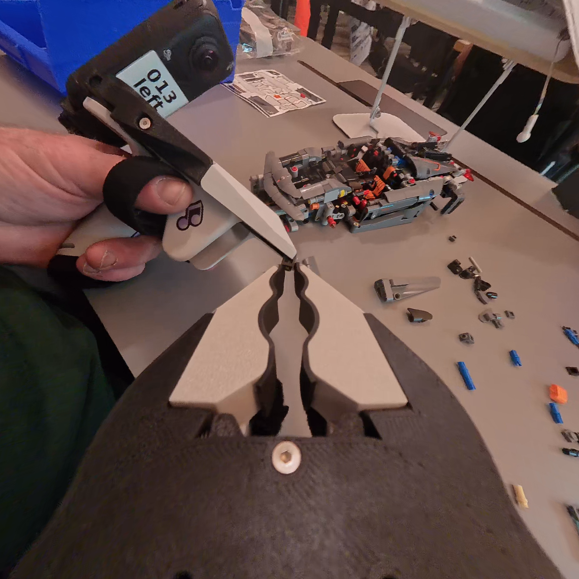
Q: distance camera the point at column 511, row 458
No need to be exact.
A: 0.19 m
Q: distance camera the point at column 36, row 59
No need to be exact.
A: 0.27 m
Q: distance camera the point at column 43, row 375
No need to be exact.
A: 0.12 m
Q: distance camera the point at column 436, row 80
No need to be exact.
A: 1.57 m
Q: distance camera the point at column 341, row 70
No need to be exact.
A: 0.60 m
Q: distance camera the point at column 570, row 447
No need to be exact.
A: 0.20 m
